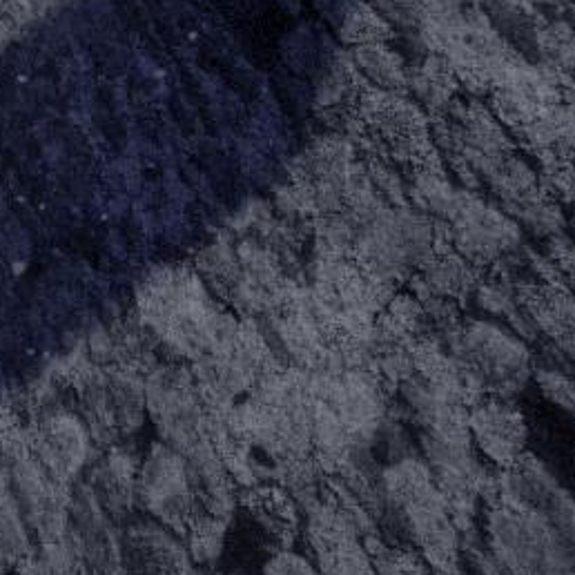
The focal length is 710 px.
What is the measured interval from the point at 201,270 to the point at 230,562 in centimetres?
94

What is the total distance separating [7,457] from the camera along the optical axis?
2931 mm

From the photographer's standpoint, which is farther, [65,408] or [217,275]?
[65,408]

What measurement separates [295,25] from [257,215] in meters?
0.73

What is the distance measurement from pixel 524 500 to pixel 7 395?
1911 mm

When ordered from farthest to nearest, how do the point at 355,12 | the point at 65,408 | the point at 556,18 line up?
the point at 65,408 > the point at 355,12 > the point at 556,18

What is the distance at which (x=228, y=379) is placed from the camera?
2.61 m

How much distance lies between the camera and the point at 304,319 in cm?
251

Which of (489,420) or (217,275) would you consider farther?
(217,275)

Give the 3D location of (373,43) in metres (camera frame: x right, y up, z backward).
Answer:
(0.31, 0.88, -2.43)

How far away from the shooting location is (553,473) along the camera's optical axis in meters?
2.24

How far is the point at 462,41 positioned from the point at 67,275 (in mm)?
1747

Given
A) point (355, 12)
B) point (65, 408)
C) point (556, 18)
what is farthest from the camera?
point (65, 408)

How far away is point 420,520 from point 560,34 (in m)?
1.57

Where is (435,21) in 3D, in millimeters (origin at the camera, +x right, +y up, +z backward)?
(519, 930, -2354)

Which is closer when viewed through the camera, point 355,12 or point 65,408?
point 355,12

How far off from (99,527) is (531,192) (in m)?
1.89

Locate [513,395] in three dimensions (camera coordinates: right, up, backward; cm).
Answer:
(67, -29, -227)

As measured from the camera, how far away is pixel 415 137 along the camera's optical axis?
2378mm

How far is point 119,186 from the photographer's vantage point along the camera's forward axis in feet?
9.18

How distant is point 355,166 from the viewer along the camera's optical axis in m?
2.45

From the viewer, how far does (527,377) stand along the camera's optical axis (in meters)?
2.26

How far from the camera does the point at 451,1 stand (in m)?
2.34
